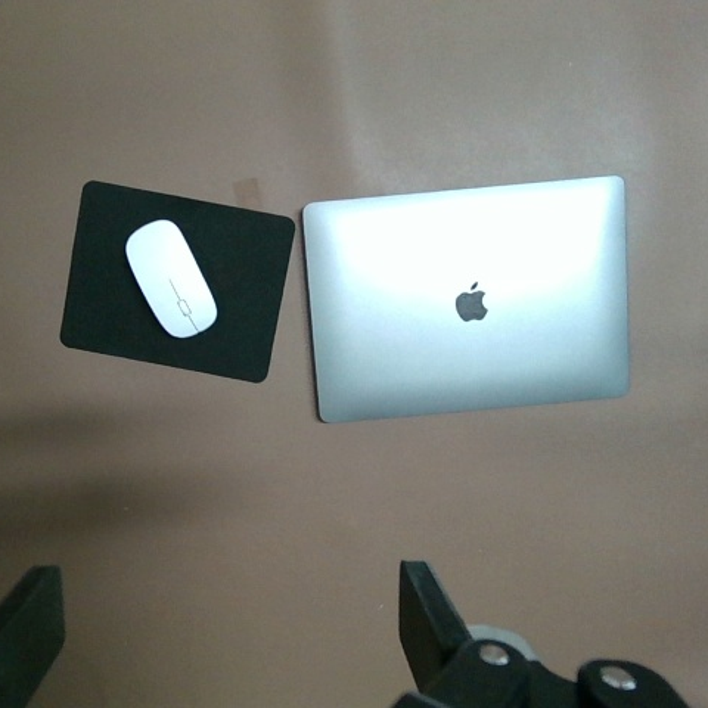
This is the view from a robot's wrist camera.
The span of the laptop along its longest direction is 299 mm.
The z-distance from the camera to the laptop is 540 mm.
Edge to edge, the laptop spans 209 mm.
